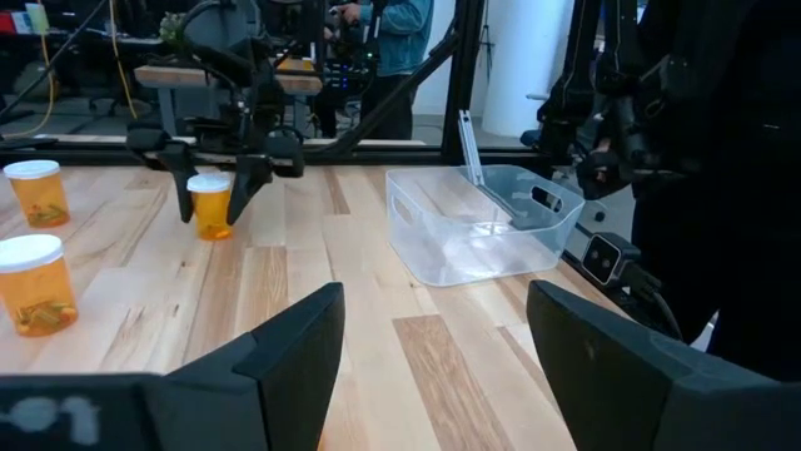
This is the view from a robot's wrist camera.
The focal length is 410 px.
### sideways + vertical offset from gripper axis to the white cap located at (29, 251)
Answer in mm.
left by 286; down by 60

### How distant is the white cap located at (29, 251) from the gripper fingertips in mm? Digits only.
340

